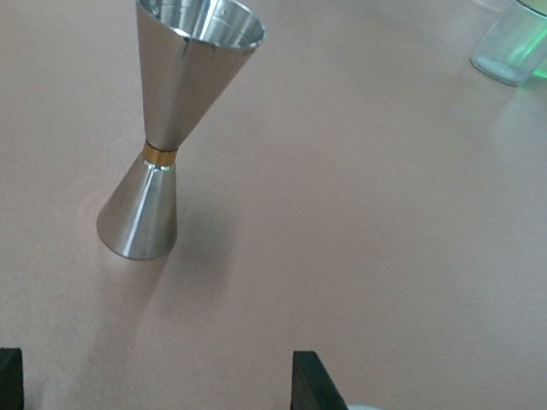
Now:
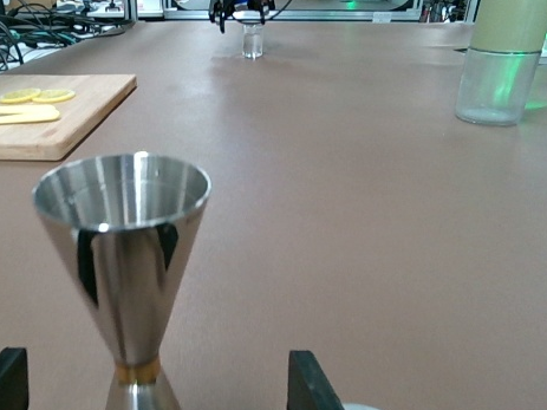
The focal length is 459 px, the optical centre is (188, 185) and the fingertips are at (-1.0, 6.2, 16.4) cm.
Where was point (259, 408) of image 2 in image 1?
[226, 219]
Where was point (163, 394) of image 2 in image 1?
[169, 180]
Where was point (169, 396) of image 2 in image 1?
[172, 183]
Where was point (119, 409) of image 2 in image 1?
[138, 176]
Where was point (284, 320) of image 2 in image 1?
[263, 170]
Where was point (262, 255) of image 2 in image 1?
[260, 118]
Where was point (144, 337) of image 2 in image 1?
[174, 132]
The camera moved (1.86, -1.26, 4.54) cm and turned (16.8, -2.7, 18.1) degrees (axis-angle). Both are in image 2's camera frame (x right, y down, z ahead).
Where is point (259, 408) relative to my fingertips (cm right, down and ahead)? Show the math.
Match in image 1: (226, 219)
Lens distortion: small
Without the rotation = (226, 219) rotated by (-16.8, 2.7, -18.1) degrees = (282, 341)
Disparity in y = 341 − 408 = -67 px
Pixels from centre = 341 − 185 = 156 px
Depth = (focal length × move down − pixels from centre × move ahead) / disparity = (459 × (-1.26) − 156 × 4.54) / (-67) = (-578.34 − 708.24) / (-67) = -1286.58 / (-67) = 19.2 cm
Right of the camera = (x − centre x) × depth / focal length = (259 − 188) × 19.2 / 459 = 3.0 cm
Down from the camera = (y − centre y) × depth / focal length = (408 − 185) × 19.2 / 459 = 9.3 cm
Offset = (right, down, depth) − fingertips = (3.0, 9.3, 19.2) − (-1.0, 6.2, 16.4) = (4.0, 3.1, 2.8) cm
Would closing now pinch that exact spot? no
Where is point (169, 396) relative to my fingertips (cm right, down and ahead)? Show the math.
Match in image 1: (172, 183)
Lens distortion: small
Without the rotation = (172, 183) rotated by (-16.8, 2.7, -18.1) degrees = (215, 321)
Disparity in y = 321 − 396 = -75 px
Pixels from centre = 321 − 185 = 136 px
Depth = (focal length × move down − pixels from centre × move ahead) / disparity = (459 × (-1.26) − 136 × 4.54) / (-75) = (-578.34 − 617.44) / (-75) = -1195.78 / (-75) = 15.9 cm
Right of the camera = (x − centre x) × depth / focal length = (169 − 188) × 15.9 / 459 = -0.7 cm
Down from the camera = (y − centre y) × depth / focal length = (396 − 185) × 15.9 / 459 = 7.3 cm
Offset = (right, down, depth) − fingertips = (-0.7, 7.3, 15.9) − (-1.0, 6.2, 16.4) = (0.3, 1.1, -0.5) cm
Would closing now pinch that exact spot? maybe
